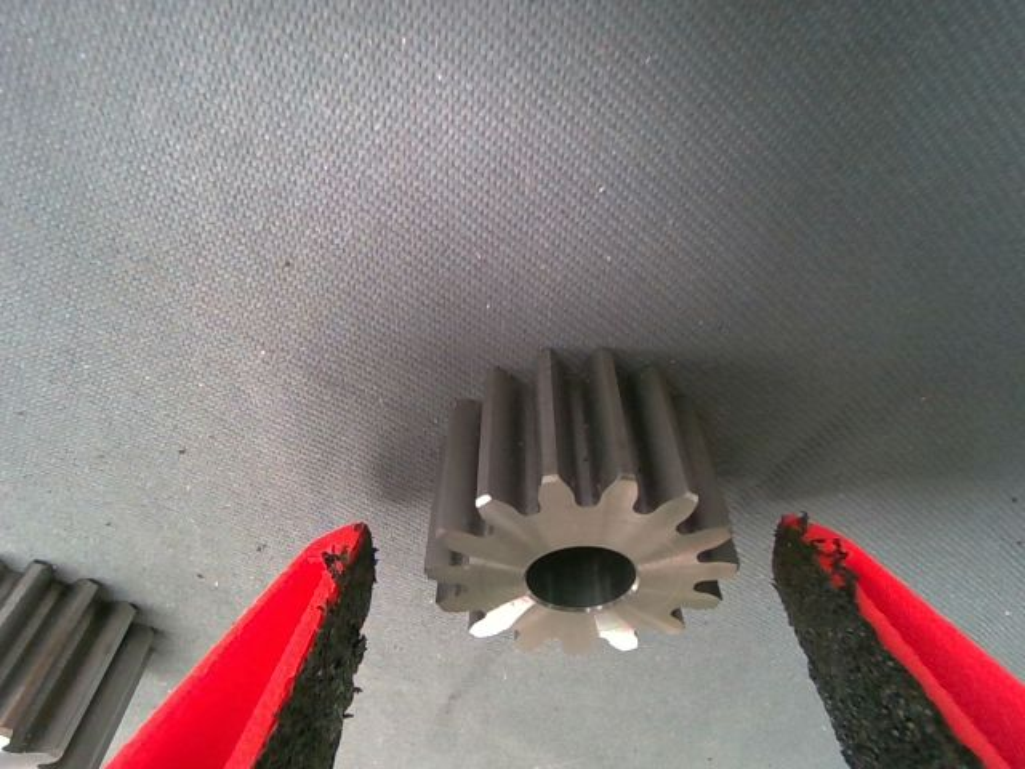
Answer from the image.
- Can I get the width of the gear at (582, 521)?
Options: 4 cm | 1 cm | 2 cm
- 4 cm
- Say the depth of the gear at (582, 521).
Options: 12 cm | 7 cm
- 7 cm
